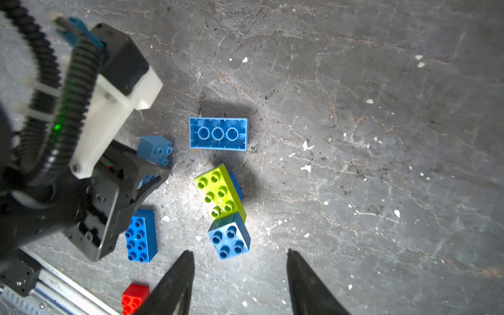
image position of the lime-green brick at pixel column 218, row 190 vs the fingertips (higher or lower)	higher
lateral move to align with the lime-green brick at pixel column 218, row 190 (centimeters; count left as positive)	+3
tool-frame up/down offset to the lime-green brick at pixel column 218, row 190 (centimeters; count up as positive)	-2
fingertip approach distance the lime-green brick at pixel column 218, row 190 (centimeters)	9
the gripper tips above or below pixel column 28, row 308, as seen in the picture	above
